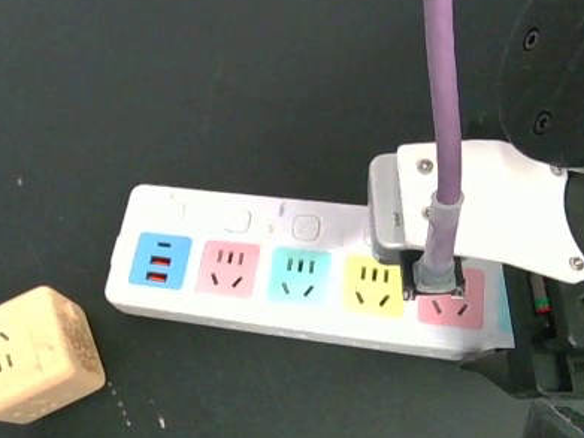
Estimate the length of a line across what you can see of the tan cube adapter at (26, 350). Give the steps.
Actual span ≈ 6.8 cm
Edge pixels: (4, 303), (54, 410)
Apparent span = √((54 − 4)² + (410 − 303)²) = 118 px
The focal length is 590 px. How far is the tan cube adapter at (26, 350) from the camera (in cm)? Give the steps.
Depth = focal length × actual span / apparent span = 590 × 6.8 / 118 = 34.0 cm
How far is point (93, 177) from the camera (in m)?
0.417
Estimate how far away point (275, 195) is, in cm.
39.0
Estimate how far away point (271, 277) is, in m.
0.338
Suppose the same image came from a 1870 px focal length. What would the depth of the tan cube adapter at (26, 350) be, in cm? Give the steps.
Depth = focal length × actual span / apparent span = 1870 × 6.8 / 118 = 107.8 cm
